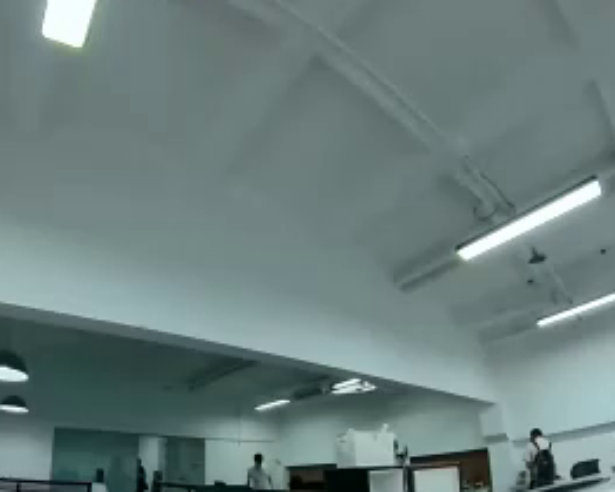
Is it the case that the surface at [283, 55] is closer to the camera than the surface at [533, 271]? yes
What's the z-distance of the surface at [267, 349] from the camera? Give it in feet. 8.9 feet.
depth of the surface at [375, 213]
Give it in feet. Depth: 13.2 feet.
camera to the surface at [536, 375] distance pls
Give it in feet. Maybe 18.5 feet.
